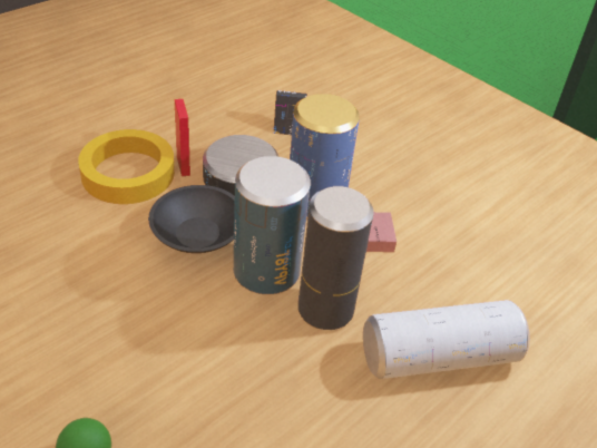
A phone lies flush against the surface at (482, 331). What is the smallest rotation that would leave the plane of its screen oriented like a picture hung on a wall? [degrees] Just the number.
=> 60
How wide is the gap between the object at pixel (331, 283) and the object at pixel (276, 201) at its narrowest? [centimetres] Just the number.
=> 1.3
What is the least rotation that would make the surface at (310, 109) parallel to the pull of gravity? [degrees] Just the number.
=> 90
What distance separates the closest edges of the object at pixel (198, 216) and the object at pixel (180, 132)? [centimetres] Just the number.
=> 4.4
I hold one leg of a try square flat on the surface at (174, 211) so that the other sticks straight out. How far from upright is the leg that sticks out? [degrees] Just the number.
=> 42
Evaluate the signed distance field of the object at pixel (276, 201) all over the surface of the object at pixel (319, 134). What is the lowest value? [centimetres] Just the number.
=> 5.4
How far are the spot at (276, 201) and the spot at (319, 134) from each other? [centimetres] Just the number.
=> 11.3
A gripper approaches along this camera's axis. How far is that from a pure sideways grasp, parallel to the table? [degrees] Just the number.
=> 43
